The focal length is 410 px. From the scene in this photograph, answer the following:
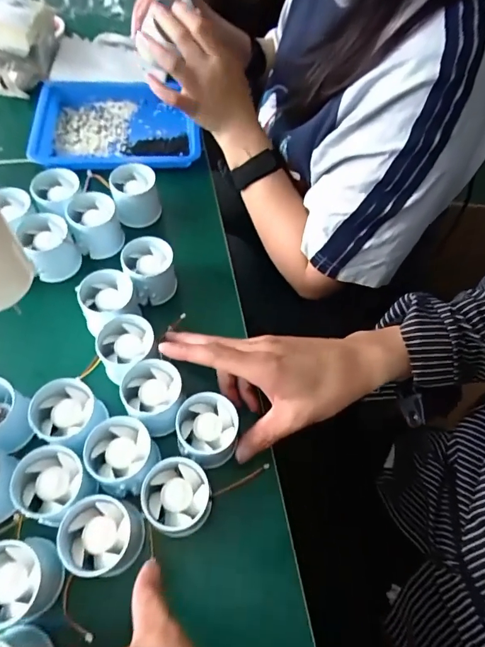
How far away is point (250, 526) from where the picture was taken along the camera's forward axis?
1.179 feet

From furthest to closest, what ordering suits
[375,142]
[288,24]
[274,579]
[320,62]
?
[288,24] → [320,62] → [375,142] → [274,579]

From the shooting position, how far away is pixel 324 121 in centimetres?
41.8

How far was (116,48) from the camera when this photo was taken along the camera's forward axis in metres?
0.67

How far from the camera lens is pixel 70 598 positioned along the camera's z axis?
321mm

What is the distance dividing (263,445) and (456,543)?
10.74 inches

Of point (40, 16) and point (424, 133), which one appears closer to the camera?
point (424, 133)

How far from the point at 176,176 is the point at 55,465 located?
412 millimetres

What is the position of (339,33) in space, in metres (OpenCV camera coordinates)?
(0.092, -0.276, 0.391)

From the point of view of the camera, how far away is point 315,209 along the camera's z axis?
45.1 cm

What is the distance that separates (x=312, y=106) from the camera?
16.56 inches

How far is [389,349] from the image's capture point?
14.12 inches

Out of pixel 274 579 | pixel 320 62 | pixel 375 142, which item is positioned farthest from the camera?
pixel 320 62

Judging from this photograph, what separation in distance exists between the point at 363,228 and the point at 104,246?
28.5 cm

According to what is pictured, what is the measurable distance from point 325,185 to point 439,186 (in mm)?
110

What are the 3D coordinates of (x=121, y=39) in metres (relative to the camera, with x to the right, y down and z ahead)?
(-0.199, -0.465, 0.674)

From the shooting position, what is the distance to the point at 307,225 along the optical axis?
466 millimetres

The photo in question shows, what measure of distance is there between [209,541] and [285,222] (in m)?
0.34

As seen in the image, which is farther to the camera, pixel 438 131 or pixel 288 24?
pixel 288 24

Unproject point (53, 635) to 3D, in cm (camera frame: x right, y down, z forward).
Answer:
(-13.9, 23.0, 30.3)

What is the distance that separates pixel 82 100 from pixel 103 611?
64.3 cm

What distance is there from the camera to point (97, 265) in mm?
484

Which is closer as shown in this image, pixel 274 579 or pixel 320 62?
pixel 274 579
